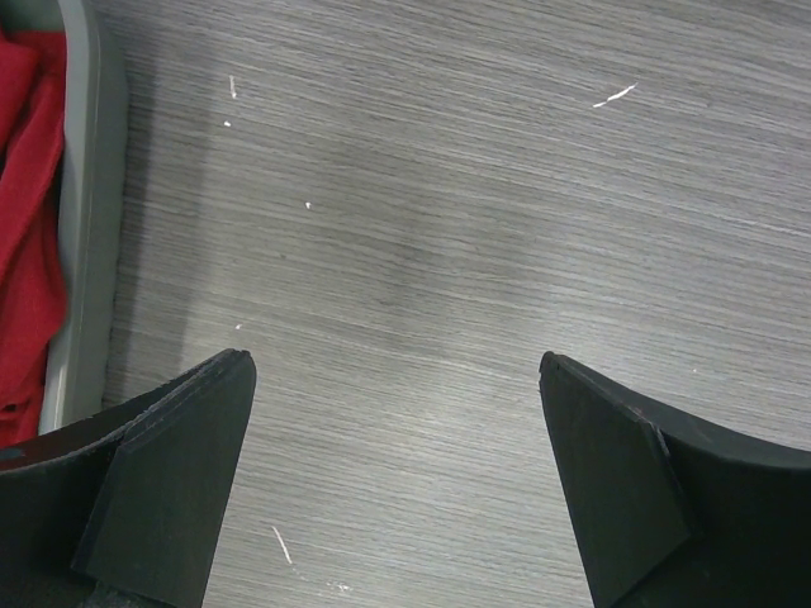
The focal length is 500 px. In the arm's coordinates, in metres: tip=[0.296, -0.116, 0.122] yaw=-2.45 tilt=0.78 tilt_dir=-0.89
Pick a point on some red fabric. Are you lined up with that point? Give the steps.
Red fabric: at (32, 285)
Where the gripper would land, going straight down: (396, 322)
Error right in the picture ≈ -0.131 m
Error up in the picture ≈ 0.023 m
Picture right, in the arm's axes = (cos(yaw), sin(yaw)) = (cos(-2.45), sin(-2.45)) = (-0.770, -0.638)
Picture up, in the arm's axes = (-sin(yaw), cos(yaw)) = (0.638, -0.770)
Move = error right × picture right + error up × picture up = -0.131 × (-0.770, -0.638) + 0.023 × (0.638, -0.770) = (0.116, 0.066) m
New position = tip + move = (0.296, -0.116) + (0.116, 0.066) = (0.412, -0.050) m
Length of the move = √(0.116² + 0.066²) = 0.133 m
Lined up (within 0.02 m)? 0.133 ≥ 0.02, so no
